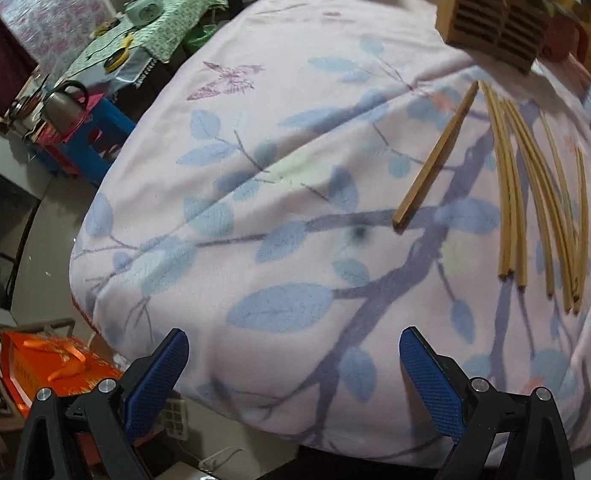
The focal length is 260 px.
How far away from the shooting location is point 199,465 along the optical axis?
633 mm

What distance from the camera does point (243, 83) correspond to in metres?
0.20

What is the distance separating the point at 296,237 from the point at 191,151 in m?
0.11

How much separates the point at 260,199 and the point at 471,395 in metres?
0.15

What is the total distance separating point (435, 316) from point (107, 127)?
5.070 ft

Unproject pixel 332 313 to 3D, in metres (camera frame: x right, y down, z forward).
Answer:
(0.019, 0.038, 0.131)

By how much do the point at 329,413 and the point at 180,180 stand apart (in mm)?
176

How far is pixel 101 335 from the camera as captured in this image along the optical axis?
14.5 centimetres

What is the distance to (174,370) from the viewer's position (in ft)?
0.30

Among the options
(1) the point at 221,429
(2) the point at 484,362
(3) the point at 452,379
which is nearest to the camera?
(3) the point at 452,379

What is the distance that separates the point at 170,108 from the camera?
0.20 m

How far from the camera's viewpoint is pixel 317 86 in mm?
193

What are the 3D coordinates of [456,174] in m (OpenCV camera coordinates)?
(0.112, -0.047, 0.154)

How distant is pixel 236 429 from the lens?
2.241 ft

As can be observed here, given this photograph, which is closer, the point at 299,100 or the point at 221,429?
the point at 299,100

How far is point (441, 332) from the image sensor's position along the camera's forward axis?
12.1 cm

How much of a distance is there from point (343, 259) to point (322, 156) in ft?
0.23

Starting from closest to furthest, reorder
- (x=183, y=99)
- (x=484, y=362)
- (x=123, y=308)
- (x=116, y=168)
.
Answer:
1. (x=484, y=362)
2. (x=123, y=308)
3. (x=116, y=168)
4. (x=183, y=99)

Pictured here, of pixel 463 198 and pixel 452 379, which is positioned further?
pixel 463 198

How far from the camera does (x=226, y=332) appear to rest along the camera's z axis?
0.13 meters

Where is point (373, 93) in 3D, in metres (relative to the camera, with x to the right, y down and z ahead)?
(0.063, -0.122, 0.185)

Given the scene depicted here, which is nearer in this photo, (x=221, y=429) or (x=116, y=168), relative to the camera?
(x=116, y=168)

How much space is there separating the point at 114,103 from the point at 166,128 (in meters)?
1.40
